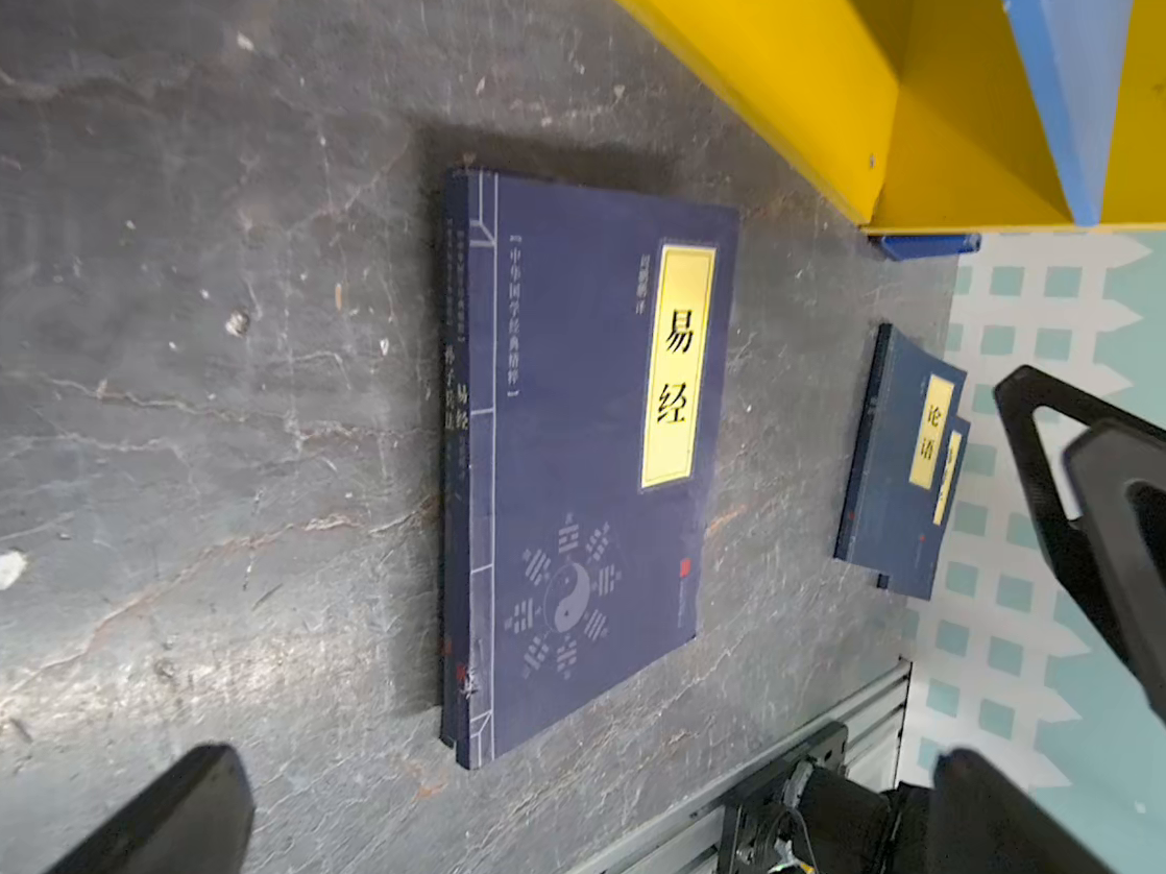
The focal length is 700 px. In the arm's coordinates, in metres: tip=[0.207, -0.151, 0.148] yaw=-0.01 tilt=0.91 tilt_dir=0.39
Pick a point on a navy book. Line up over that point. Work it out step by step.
Navy book: pixel (586, 278)
Where the gripper would land: (179, 542)
Offset right in the picture ≈ 0.126 m
Offset up in the picture ≈ 0.063 m
Picture right, in the arm's axes = (cos(yaw), sin(yaw)) = (cos(-0.01), sin(-0.01)) = (1.000, -0.010)
Picture up, in the arm's axes = (-sin(yaw), cos(yaw)) = (0.010, 1.000)
Move = offset right × picture right + offset up × picture up = 0.126 × (1.000, -0.010) + 0.063 × (0.010, 1.000) = (0.127, 0.062) m
Goal = tip + move = (0.207, -0.151) + (0.127, 0.062) = (0.334, -0.089) m
Distance to move = √(0.127² + 0.062²) = 0.141 m
Already lined up (within 0.02 m)? 0.141 ≥ 0.02, so no
